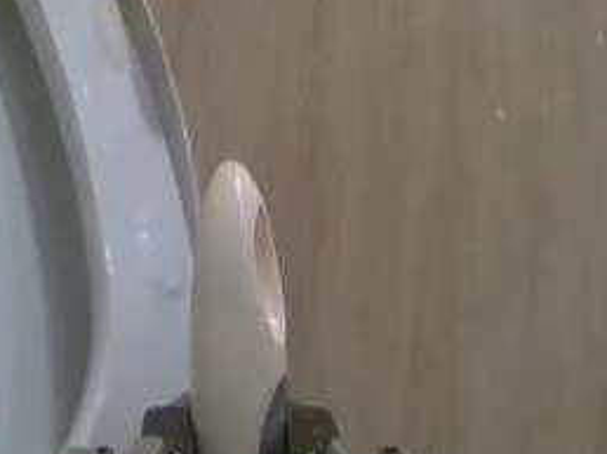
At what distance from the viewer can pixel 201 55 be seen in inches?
37.73

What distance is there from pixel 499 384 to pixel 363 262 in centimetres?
16.4

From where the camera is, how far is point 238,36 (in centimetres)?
92.8

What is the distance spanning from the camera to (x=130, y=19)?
51.4 cm

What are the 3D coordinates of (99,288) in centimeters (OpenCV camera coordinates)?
(-12.3, 2.7, 44.5)

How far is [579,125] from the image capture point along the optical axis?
2.298 ft

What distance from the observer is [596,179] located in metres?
0.688

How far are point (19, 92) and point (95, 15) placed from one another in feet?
0.216

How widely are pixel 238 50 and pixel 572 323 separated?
0.450 meters

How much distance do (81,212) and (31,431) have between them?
10.1 cm

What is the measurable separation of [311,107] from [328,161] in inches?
2.12

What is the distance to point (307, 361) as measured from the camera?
81.5 centimetres

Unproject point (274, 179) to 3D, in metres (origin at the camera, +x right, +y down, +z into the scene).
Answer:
(-0.037, -0.040, 0.868)

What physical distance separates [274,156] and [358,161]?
110mm

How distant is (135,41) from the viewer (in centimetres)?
51.6

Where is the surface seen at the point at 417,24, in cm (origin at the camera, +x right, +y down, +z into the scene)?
(11.3, -15.6, 79.8)

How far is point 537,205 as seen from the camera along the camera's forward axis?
0.712 metres

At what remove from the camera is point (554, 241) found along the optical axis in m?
0.701
